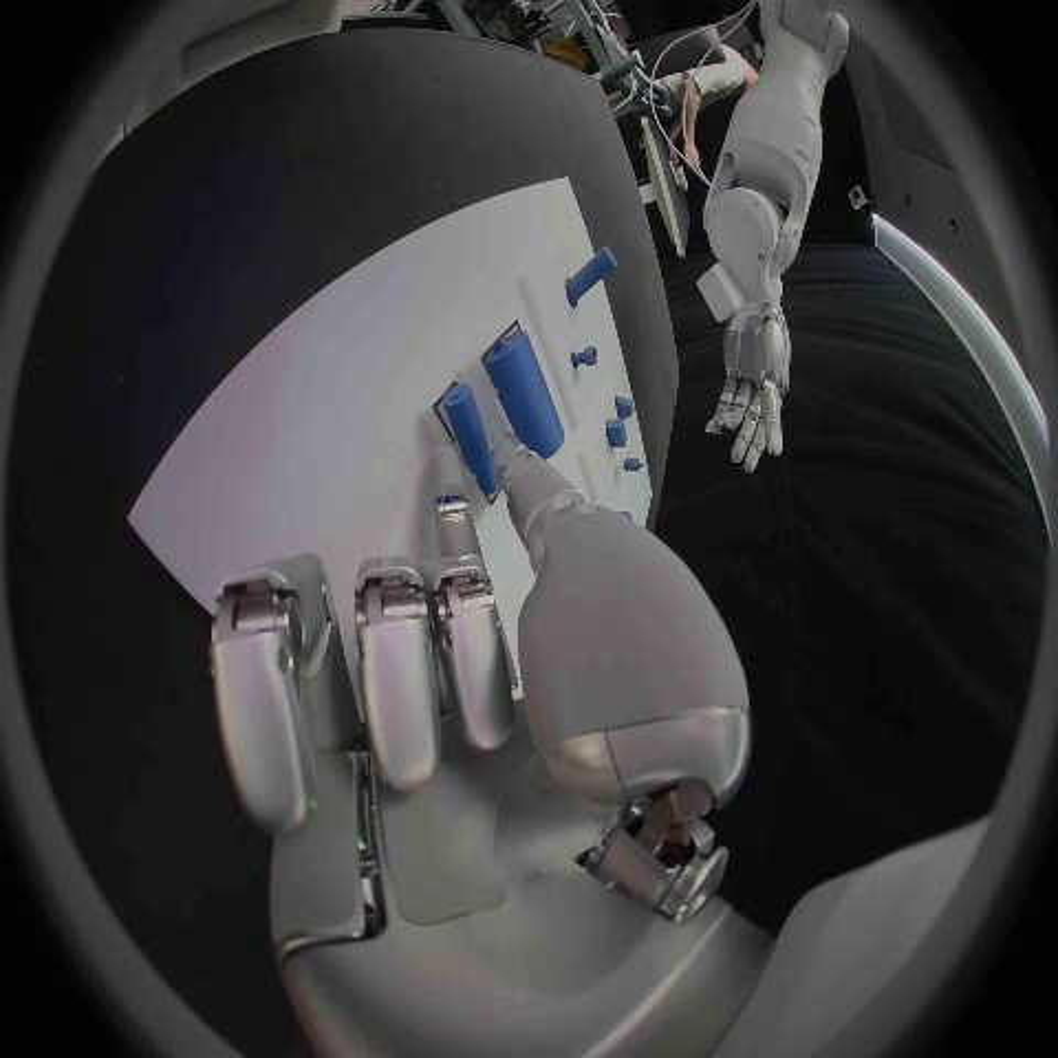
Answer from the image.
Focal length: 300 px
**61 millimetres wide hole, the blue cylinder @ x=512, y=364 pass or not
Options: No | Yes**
Yes

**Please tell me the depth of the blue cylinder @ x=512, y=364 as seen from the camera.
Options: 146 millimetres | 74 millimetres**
146 millimetres

